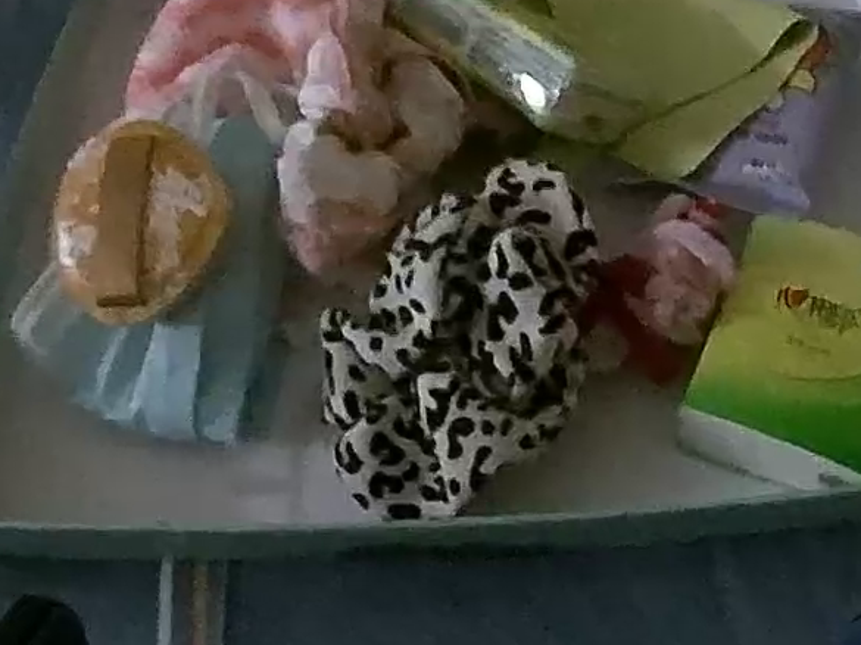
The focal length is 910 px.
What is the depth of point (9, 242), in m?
0.254
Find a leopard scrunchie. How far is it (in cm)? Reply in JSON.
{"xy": [461, 332], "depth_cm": 20.2}
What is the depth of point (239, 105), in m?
0.237
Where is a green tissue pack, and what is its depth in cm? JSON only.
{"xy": [808, 348], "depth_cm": 19.8}
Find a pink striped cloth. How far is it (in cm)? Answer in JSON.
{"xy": [240, 0], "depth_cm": 25.6}
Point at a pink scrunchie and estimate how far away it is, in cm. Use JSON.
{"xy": [358, 153], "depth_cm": 22.2}
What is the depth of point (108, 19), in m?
0.318
